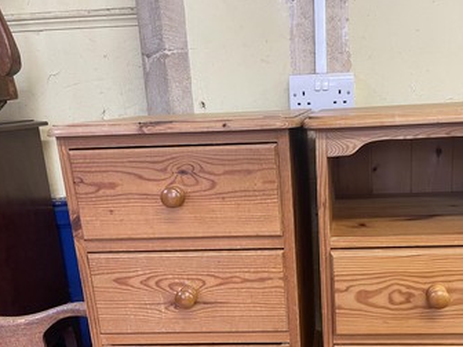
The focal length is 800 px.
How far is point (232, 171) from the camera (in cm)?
127.3
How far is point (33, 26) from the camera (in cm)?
182.0
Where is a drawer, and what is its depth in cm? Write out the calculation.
Location: (186, 185)
Opposite edges: (76, 193), (277, 190)
Span in pixels = √((277 − 76)² + (193 − 190)²) = 201 px
True span ≈ 32.5 cm
Depth = focal length × true span ÷ span in pixels = 800 × 32.5 ÷ 201 = 129.4 cm
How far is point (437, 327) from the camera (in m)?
1.319
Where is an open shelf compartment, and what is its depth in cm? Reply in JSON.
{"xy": [443, 192], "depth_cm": 165.7}
